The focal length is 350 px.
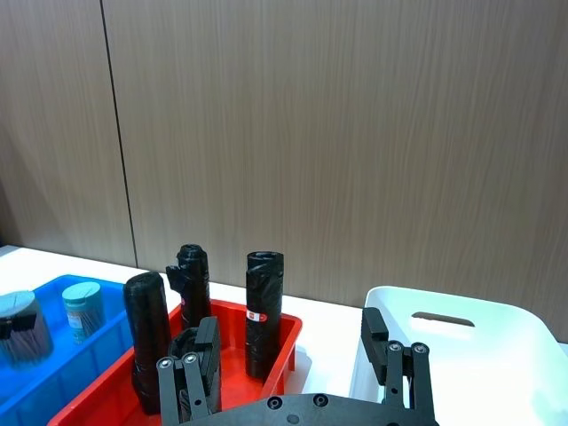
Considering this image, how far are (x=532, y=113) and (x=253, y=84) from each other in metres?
0.397

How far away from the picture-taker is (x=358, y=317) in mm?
591

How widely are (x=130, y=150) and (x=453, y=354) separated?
632mm

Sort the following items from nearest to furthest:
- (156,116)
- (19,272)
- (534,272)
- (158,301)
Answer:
(158,301) < (534,272) < (156,116) < (19,272)

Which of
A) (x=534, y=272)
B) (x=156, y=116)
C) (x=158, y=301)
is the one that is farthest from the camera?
(x=156, y=116)

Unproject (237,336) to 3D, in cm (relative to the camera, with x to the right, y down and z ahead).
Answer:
(-6.4, 17.5, 49.6)

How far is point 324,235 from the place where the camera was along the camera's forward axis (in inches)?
23.56

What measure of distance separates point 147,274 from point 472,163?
0.455 meters

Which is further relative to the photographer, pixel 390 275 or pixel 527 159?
pixel 390 275

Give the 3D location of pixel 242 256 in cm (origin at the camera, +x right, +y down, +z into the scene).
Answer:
(-7.5, 8.2, 65.9)

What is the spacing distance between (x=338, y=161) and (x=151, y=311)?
1.142 ft

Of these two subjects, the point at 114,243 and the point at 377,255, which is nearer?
the point at 377,255

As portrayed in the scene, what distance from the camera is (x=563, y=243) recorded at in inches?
19.39

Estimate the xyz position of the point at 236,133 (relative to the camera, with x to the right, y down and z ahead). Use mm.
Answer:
(-77, -135, 589)

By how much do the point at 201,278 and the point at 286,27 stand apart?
0.383 metres

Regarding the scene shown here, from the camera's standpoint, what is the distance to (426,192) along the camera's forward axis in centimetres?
52.8

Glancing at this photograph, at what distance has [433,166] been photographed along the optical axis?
1.684 feet

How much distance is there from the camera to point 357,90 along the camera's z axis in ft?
1.685

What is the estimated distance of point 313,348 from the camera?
517mm

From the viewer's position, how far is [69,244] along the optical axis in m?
0.782

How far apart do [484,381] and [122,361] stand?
439mm

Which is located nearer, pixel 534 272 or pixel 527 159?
pixel 527 159

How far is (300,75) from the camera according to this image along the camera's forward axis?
0.531 m
